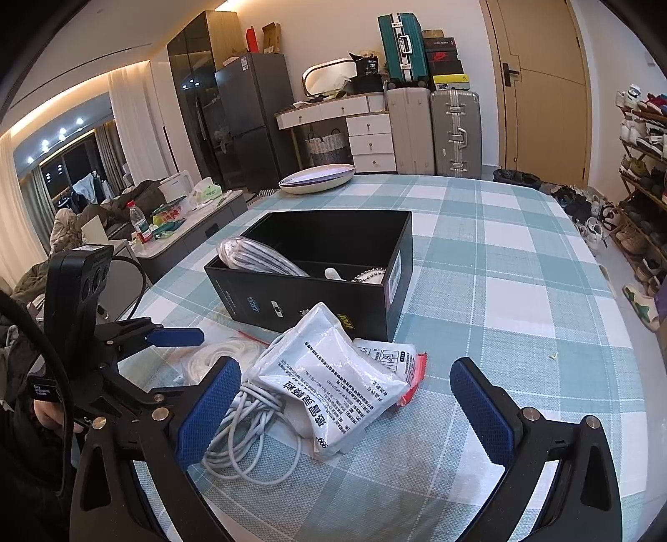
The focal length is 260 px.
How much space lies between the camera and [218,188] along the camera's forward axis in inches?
45.90

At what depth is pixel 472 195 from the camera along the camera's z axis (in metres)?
0.436

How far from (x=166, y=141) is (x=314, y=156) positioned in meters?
2.251

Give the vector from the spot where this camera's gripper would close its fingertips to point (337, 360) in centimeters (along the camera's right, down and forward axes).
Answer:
(-0.6, 0.6, 1.8)

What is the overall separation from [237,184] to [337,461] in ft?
9.888

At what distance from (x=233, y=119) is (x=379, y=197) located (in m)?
2.341

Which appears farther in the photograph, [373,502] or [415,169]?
[415,169]

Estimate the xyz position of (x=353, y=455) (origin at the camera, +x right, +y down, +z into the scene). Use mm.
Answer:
(5, 110, 143)

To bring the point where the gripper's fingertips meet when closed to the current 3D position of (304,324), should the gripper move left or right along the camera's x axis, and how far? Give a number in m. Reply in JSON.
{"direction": "left", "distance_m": 0.028}

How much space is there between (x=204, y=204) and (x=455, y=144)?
1.606 m

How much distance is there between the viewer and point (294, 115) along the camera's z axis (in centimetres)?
175.6

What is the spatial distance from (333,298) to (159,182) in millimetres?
2230

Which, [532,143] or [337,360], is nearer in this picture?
[337,360]

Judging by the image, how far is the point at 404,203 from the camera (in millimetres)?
438

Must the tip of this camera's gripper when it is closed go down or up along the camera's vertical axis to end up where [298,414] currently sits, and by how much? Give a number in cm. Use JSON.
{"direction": "down", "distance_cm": 4.5}

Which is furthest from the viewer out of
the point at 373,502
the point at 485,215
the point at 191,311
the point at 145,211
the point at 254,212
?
the point at 145,211

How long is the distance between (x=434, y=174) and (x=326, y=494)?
197.4 cm

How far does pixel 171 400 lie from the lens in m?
0.120

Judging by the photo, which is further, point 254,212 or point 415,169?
point 415,169

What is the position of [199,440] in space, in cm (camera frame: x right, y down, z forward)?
(-5.1, 5.2, 6.6)

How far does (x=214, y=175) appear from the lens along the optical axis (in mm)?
2611

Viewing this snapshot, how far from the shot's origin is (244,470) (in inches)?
5.47

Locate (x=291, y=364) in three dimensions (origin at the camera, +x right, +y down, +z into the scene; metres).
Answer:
(-0.035, 0.048, 0.154)

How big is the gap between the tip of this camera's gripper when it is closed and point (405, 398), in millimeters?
58

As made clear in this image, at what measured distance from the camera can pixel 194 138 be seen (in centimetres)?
226.7

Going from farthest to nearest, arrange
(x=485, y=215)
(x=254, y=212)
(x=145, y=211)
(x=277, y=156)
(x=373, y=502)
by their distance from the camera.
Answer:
(x=277, y=156), (x=145, y=211), (x=254, y=212), (x=485, y=215), (x=373, y=502)

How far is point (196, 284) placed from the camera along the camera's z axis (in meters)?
0.344
